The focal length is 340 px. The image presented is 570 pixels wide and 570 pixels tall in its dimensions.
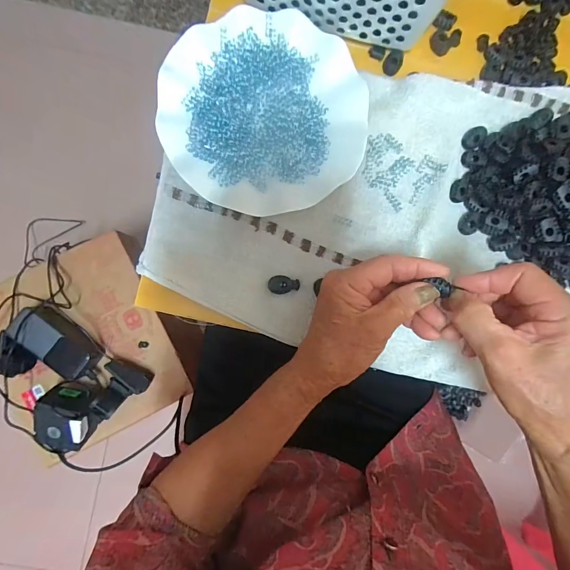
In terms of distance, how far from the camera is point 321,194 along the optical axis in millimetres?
302

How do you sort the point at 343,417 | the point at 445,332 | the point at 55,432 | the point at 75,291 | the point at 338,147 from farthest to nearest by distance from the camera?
the point at 75,291
the point at 55,432
the point at 343,417
the point at 338,147
the point at 445,332

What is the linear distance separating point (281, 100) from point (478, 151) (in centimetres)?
19.3

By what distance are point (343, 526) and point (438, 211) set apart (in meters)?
0.289

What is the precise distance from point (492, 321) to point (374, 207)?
15.0 centimetres

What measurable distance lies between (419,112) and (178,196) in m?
0.242

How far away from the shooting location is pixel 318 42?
1.009ft

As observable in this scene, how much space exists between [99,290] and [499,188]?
591 millimetres

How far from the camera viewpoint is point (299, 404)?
10.56 inches

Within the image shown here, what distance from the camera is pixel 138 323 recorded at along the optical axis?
57.9cm

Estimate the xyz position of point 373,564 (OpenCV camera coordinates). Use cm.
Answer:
(6.5, 20.6, 24.9)

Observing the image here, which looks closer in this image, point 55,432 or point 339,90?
point 339,90

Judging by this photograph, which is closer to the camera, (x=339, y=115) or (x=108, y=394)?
(x=339, y=115)

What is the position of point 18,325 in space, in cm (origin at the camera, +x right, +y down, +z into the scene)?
(-40.2, 6.1, 51.4)

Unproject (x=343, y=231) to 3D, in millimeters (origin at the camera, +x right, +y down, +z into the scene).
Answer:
(56, -51, 322)

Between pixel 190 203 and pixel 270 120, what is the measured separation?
10.7 centimetres

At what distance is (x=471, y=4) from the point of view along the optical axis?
333mm

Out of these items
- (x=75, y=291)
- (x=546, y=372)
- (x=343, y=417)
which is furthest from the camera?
(x=75, y=291)

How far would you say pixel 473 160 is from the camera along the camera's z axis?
320 millimetres

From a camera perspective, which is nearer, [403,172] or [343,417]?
[403,172]

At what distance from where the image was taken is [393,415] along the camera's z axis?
0.408 metres

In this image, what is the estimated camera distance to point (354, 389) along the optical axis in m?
0.429

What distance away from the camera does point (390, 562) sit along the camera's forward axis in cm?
24.9
